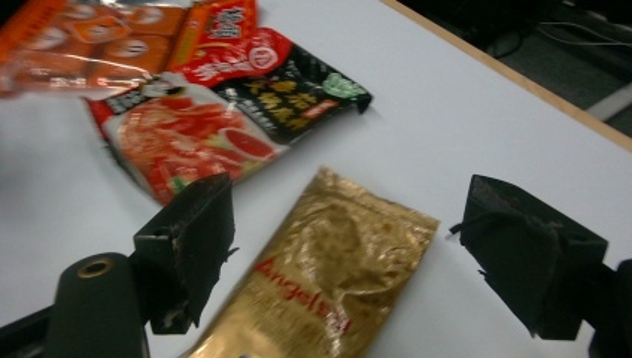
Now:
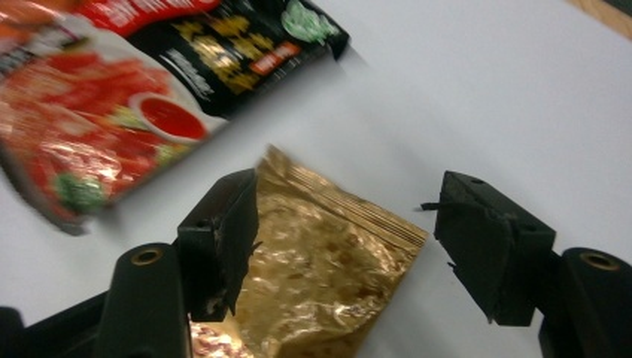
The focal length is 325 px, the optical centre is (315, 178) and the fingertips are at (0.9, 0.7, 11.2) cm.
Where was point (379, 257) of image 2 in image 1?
[405, 239]
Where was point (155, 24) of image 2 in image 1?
[231, 81]
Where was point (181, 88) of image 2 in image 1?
[253, 125]
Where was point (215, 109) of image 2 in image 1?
[280, 139]
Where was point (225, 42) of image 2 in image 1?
[282, 97]
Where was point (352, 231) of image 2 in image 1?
[385, 222]
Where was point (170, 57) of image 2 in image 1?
[243, 104]
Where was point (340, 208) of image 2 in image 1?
[376, 207]
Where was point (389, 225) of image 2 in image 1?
[411, 218]
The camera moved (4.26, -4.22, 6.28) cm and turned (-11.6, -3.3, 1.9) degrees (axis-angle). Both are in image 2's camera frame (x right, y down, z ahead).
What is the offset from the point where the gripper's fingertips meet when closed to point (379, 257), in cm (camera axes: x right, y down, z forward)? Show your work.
Same point in image 1: (405, 239)
Lens distortion: small
Corrected for the turn = (405, 239) rotated by (11.6, 3.3, -1.9) degrees = (425, 170)
Parallax in y = 170 - 257 = -87 px
Pixels from centre = 170 - 178 = -8 px
Depth = (focal length * move down - pixels from centre * move ahead) / parallax = (325 * (-4.22) - (-8) * 6.28) / (-87) = (-1371.5 - (-50.24)) / (-87) = -1321.26 / (-87) = 15.2 cm
Right of the camera = (x - centre x) * depth / focal length = (379 - 315) * 15.2 / 325 = 3.0 cm
Down from the camera = (y - centre y) * depth / focal length = (257 - 178) * 15.2 / 325 = 3.7 cm
From the fingertips = (right, down, depth) - fingertips = (3.0, 3.7, 15.2) - (0.9, 0.7, 11.2) = (2.1, 3.0, 4.0) cm
If I closed now, would that point be between the fingertips? no
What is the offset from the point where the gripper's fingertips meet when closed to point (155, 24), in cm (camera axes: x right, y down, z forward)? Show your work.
Same point in image 1: (231, 81)
Lens distortion: small
Corrected for the turn = (231, 81) rotated by (11.6, 3.3, -1.9) degrees = (240, 8)
Parallax in x = 240 - 155 = 85 px
Pixels from centre = 240 - 315 = -75 px
Depth = (focal length * move right - pixels from centre * move ahead) / parallax = (325 * 4.26 - (-75) * 6.28) / 85 = (1384.5 - (-471)) / 85 = 1855.5 / 85 = 21.8 cm
Right of the camera = (x - centre x) * depth / focal length = (155 - 315) * 21.8 / 325 = -10.7 cm
Down from the camera = (y - centre y) * depth / focal length = (24 - 178) * 21.8 / 325 = -10.3 cm
From the fingertips = (right, down, depth) - fingertips = (-10.7, -10.3, 21.8) - (0.9, 0.7, 11.2) = (-11.6, -11.0, 10.6) cm
If I closed now, would that point be between the fingertips? no
